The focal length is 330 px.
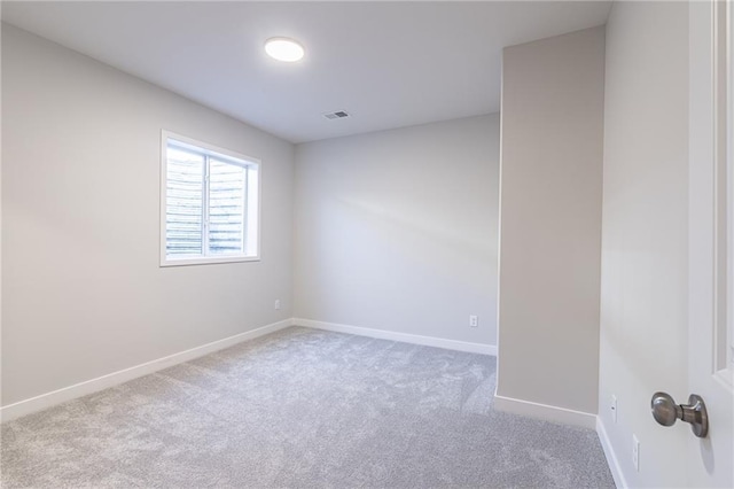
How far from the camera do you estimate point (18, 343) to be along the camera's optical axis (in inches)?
85.4

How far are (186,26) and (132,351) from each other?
2.55 metres

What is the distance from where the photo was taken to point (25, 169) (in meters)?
2.18

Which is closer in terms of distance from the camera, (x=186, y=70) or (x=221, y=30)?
(x=221, y=30)

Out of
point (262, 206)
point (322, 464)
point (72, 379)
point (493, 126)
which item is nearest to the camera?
point (322, 464)

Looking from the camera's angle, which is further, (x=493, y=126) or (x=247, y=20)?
(x=493, y=126)

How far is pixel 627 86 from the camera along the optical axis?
1.58 metres

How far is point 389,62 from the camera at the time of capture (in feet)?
8.27

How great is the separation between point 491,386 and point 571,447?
837 millimetres

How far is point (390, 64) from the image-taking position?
2.55 m

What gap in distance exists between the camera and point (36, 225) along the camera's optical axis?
223 cm

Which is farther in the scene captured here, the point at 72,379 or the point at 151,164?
the point at 151,164

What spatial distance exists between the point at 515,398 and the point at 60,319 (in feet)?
10.7

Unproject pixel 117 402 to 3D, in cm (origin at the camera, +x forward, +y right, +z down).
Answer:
(238, -180, 114)

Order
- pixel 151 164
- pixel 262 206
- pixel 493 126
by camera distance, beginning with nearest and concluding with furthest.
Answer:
pixel 151 164 < pixel 493 126 < pixel 262 206

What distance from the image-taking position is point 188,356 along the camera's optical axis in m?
3.25

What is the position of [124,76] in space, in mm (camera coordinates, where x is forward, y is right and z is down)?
(2719, -2000, -1385)

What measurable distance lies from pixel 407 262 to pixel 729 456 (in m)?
3.44

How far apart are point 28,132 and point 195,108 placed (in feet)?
4.49

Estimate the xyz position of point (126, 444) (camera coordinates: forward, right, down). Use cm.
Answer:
(188, -137, 114)

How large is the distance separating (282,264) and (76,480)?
307 centimetres

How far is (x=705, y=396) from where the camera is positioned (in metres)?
0.57

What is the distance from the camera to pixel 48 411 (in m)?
2.24
